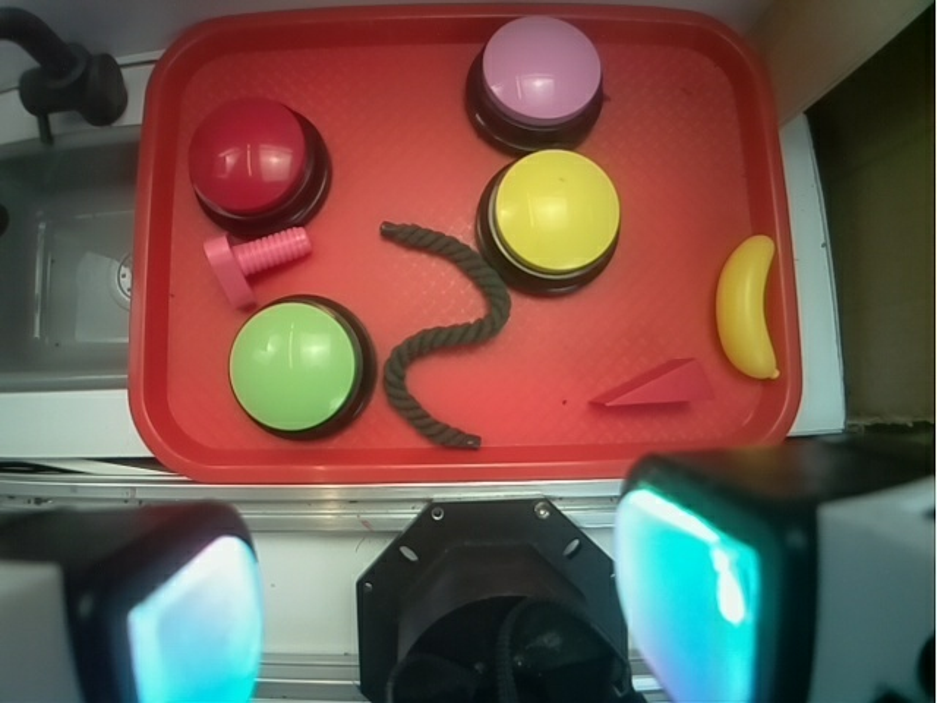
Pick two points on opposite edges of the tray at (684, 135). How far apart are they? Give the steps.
Physical size ≈ 40.5 cm
Opposite edges: (135, 249), (789, 237)
Size in the image = √((789 - 135)² + (249 - 237)²) = 654 px
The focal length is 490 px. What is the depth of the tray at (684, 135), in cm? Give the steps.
Distance from the camera = focal length · physical size / size in the image = 490 · 40.5 / 654 = 30.3 cm
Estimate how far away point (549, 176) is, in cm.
26.4
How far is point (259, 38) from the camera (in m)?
0.300
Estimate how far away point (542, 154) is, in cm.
26.9
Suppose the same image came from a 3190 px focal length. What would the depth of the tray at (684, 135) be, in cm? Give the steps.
Distance from the camera = focal length · physical size / size in the image = 3190 · 40.5 / 654 = 197.5 cm
